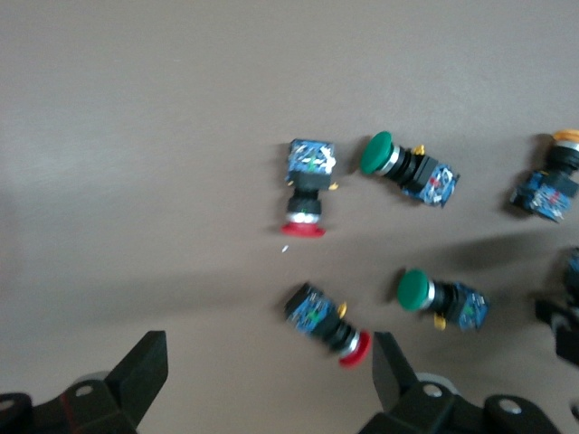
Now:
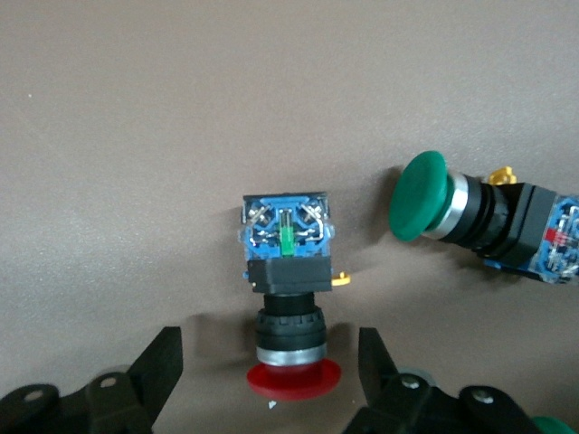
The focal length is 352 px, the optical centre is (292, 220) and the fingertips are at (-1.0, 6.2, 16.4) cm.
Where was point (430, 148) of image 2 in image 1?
[386, 129]
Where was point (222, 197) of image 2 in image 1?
[280, 136]
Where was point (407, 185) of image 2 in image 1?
[372, 146]
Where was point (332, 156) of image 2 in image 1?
[338, 123]
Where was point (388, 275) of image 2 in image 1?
[355, 191]
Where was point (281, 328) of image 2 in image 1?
[300, 202]
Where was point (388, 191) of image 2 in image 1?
[362, 147]
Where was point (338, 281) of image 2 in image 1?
[332, 187]
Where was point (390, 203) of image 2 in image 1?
[362, 154]
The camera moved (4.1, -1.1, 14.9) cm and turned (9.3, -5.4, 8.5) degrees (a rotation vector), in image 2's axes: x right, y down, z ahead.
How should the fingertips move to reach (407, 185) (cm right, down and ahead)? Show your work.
Same point in image 1: (372, 146)
Lens distortion: small
Corrected for the turn = (372, 146) rotated by (-9.3, 5.4, -8.5) degrees = (398, 190)
Disparity in x = 398 − 407 = -9 px, too small to triangulate
Depth ≈ 14.7 cm
Right of the camera = (x − centre x) × depth / focal length = (407 − 292) × 14.7 / 352 = 4.8 cm
Down from the camera = (y − centre y) × depth / focal length = (185 − 220) × 14.7 / 352 = -1.5 cm
Offset = (right, down, depth) − fingertips = (4.8, -1.5, 14.7) − (-1.0, 6.2, 16.4) = (5.8, -7.7, -1.7) cm
If I closed now, would that point be between the fingertips? no
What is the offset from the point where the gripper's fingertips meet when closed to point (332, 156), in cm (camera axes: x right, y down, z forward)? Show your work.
Same point in image 1: (338, 123)
Lens distortion: small
Corrected for the turn = (338, 123) rotated by (-9.3, 5.4, -8.5) degrees = (360, 173)
Disparity in x = 360 − 332 = 28 px
Pixels from centre = 360 − 292 = 68 px
Depth = (focal length × move right − pixels from centre × move ahead) / disparity = (352 × 4.1 − 68 × 14.9) / 28 = (1443.2 − 1013.2) / 28 = 430 / 28 = 15.4 cm
Right of the camera = (x − centre x) × depth / focal length = (332 − 292) × 15.4 / 352 = 1.8 cm
Down from the camera = (y − centre y) × depth / focal length = (156 − 220) × 15.4 / 352 = -2.8 cm
Offset = (right, down, depth) − fingertips = (1.8, -2.8, 15.4) − (-1.0, 6.2, 16.4) = (2.8, -9.0, -1.0) cm
If I closed now, would that point be between the fingertips? no
